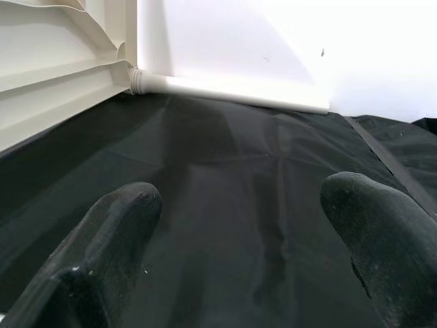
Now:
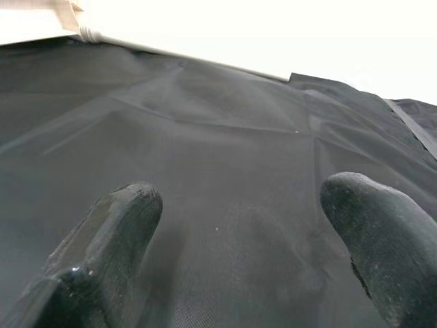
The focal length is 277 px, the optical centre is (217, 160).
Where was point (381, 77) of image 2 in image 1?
[341, 98]
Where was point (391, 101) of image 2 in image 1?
[351, 118]
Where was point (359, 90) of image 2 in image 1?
[323, 110]
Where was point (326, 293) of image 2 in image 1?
[295, 282]
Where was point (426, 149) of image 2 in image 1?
[380, 160]
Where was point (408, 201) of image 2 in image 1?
on the gripper
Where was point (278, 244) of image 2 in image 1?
[257, 249]
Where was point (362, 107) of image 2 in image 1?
[326, 126]
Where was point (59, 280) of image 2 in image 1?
on the gripper
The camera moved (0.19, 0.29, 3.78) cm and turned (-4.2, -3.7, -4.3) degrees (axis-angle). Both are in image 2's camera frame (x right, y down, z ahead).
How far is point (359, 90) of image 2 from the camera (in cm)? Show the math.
In image 1: (323, 110)
Lens distortion: small
Without the rotation = (323, 110) rotated by (4.2, 3.7, 4.3) degrees = (350, 96)
Shift in x = 350 - 359 = -9 px, too small to triangulate
Depth by eye: about 50.4 cm
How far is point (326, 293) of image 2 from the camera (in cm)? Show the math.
In image 1: (295, 282)
Lens distortion: small
Without the rotation = (295, 282) rotated by (4.2, 3.7, 4.3) degrees = (303, 267)
Shift in y = 267 - 293 = -26 px
Pixels from centre = 267 - 160 = 107 px
Depth = (focal length * move down - pixels from centre * move ahead) / shift = (277 * 0.29 - 107 * 3.78) / (-26) = (80.33 - 404.46) / (-26) = -324.13 / (-26) = 12.5 cm
